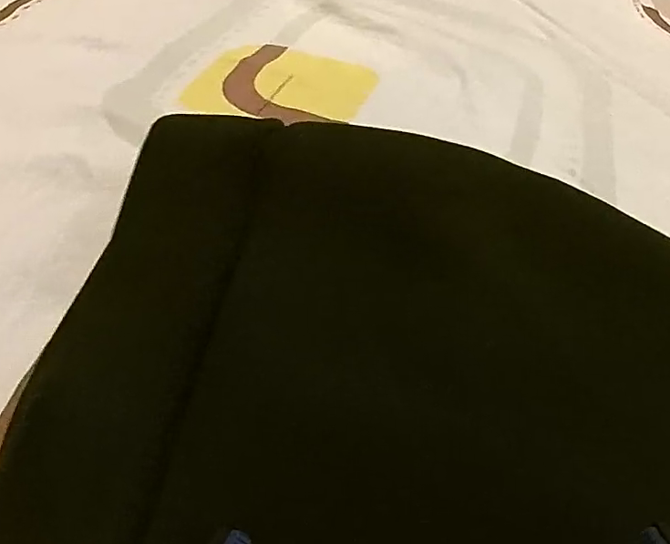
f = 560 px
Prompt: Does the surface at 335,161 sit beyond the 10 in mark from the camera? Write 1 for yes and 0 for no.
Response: 0

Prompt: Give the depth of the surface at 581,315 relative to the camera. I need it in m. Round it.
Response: It's roughly 0.16 m from the lens.

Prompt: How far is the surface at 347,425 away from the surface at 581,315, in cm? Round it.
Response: 8 cm or so.

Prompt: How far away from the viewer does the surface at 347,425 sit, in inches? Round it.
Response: Roughly 5 in from the viewpoint.

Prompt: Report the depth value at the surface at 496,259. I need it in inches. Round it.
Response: Its depth is about 7 in.

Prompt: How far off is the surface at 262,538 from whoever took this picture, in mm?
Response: Estimated at 117 mm.

